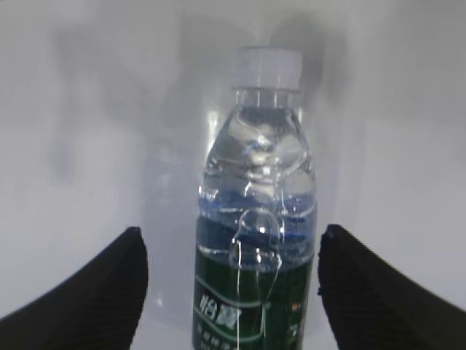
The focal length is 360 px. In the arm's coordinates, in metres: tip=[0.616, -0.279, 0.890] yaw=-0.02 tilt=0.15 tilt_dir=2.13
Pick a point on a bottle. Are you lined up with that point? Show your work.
Bottle: pixel (256, 227)
Where the gripper would land: (237, 187)
Error right in the picture ≈ 0.009 m
Error up in the picture ≈ -0.016 m
Picture right, in the arm's axes = (cos(yaw), sin(yaw)) = (cos(-0.02), sin(-0.02)) = (1.000, -0.020)
Picture up, in the arm's axes = (-sin(yaw), cos(yaw)) = (0.020, 1.000)
Move = error right × picture right + error up × picture up = 0.009 × (1.000, -0.020) + (-0.016) × (0.020, 1.000) = (0.009, -0.016) m
New position = tip + move = (0.616, -0.279) + (0.009, -0.016) = (0.625, -0.295) m
Distance to move = √(0.009² + (-0.016)²) = 0.018 m
Lined up (within 0.02 m)? 0.018 < 0.02, so yes
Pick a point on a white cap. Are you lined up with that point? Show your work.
White cap: pixel (263, 67)
Where the gripper would land: (237, 187)
Error right in the picture ≈ 0.011 m
Error up in the picture ≈ 0.053 m
Picture right, in the arm's axes = (cos(yaw), sin(yaw)) = (cos(-0.02), sin(-0.02)) = (1.000, -0.020)
Picture up, in the arm's axes = (-sin(yaw), cos(yaw)) = (0.020, 1.000)
Move = error right × picture right + error up × picture up = 0.011 × (1.000, -0.020) + 0.053 × (0.020, 1.000) = (0.012, 0.053) m
New position = tip + move = (0.616, -0.279) + (0.012, 0.053) = (0.628, -0.226) m
Distance to move = √(0.012² + 0.053²) = 0.054 m
Lined up (within 0.02 m)? 0.054 ≥ 0.02, so no
